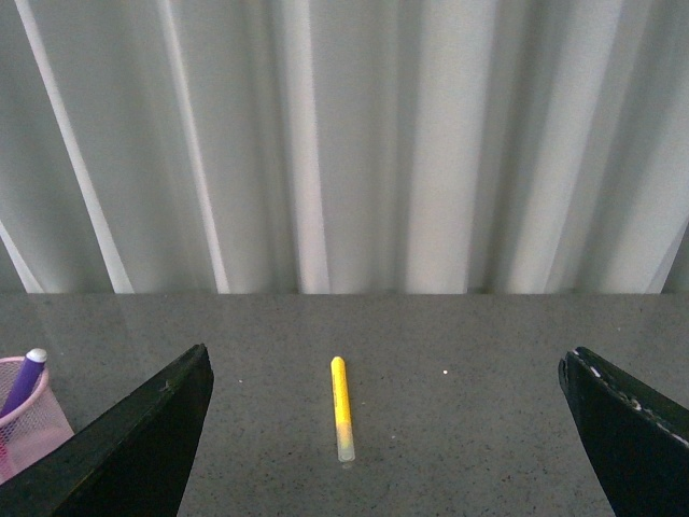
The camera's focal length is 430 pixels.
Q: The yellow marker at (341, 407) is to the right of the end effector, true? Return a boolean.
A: False
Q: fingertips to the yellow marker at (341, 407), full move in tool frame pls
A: Left 12 mm, then down 282 mm, then forward 234 mm
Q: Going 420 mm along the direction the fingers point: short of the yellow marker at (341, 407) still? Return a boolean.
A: False
